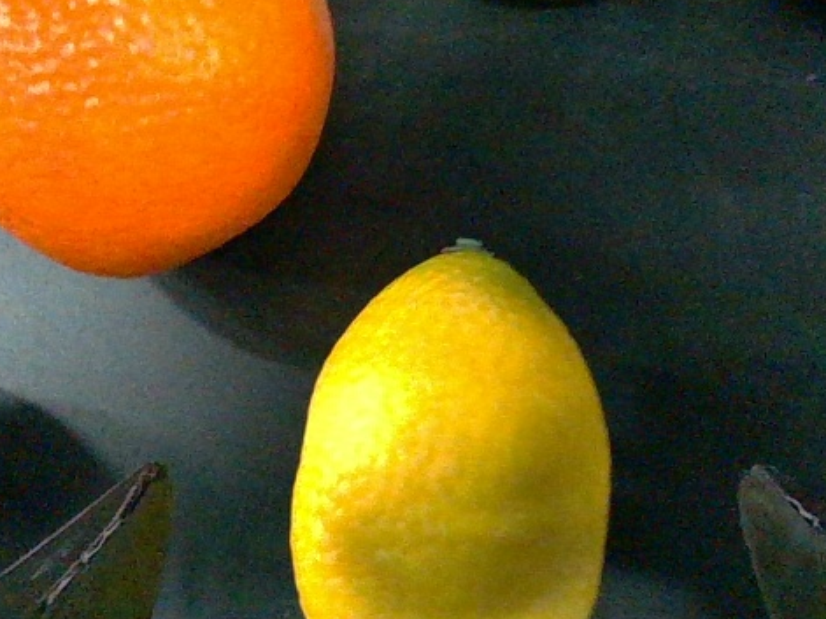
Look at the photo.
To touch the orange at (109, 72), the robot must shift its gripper 0.050 m left, 0.052 m up and 0.032 m forward.
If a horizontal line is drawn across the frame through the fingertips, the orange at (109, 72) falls above it.
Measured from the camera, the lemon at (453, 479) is 0.099 m away.
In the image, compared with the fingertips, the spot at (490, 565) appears lower.
